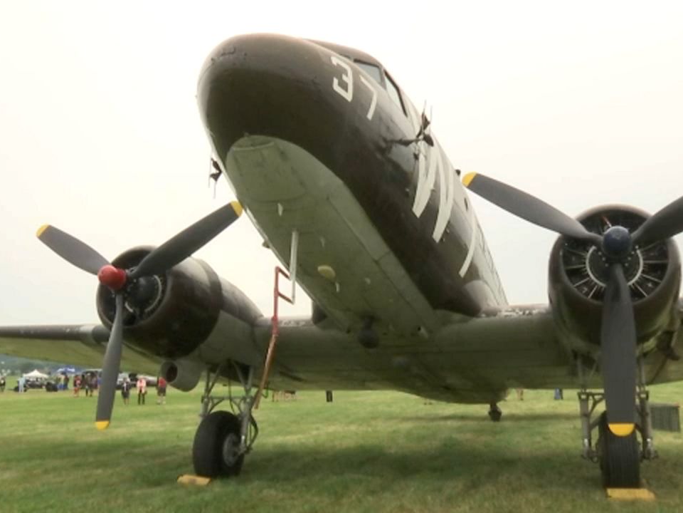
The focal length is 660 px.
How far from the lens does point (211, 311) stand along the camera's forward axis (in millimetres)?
9334

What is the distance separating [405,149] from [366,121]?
0.78 metres

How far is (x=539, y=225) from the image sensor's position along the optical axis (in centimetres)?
736

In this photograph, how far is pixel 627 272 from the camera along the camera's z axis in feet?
22.8

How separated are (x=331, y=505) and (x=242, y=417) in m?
2.86

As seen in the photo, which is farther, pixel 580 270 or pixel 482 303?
pixel 482 303

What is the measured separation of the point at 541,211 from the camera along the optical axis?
746 cm

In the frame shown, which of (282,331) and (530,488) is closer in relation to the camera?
(530,488)

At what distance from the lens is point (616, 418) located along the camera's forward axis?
671 centimetres

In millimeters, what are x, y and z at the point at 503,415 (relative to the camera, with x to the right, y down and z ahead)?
(4681, 4574, 18927)

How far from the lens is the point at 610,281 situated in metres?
6.76

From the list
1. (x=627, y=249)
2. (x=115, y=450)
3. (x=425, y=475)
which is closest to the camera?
(x=627, y=249)

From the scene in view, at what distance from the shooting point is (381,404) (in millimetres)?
25686

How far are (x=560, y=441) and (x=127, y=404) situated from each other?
22843 millimetres

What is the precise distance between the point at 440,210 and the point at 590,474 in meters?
3.98

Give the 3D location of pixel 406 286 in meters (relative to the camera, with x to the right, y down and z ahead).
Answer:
(0.77, 0.35, 7.73)

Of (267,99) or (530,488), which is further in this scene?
(530,488)

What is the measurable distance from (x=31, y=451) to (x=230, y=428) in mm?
5170

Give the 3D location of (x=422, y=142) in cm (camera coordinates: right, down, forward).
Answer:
(94, -131, 754)

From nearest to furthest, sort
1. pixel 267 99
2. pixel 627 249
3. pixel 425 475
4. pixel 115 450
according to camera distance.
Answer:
pixel 267 99 → pixel 627 249 → pixel 425 475 → pixel 115 450

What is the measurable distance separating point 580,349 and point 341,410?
15197 mm

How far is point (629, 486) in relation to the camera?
7039 mm

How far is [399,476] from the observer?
339 inches
